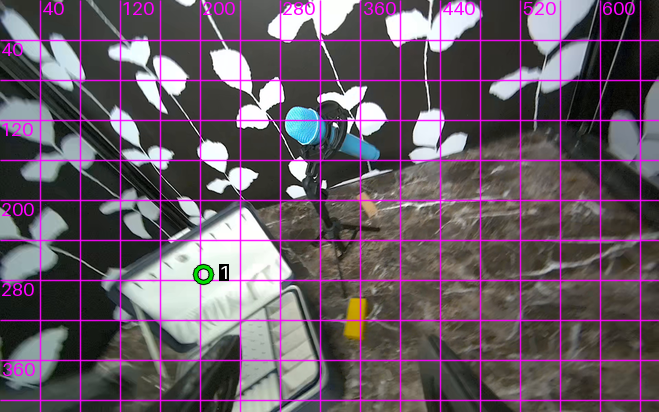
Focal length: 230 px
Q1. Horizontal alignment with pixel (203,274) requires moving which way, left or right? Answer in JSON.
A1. {"answer": "left"}

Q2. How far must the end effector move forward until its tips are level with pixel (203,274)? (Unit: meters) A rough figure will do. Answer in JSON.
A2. {"answer_m": 0.22}

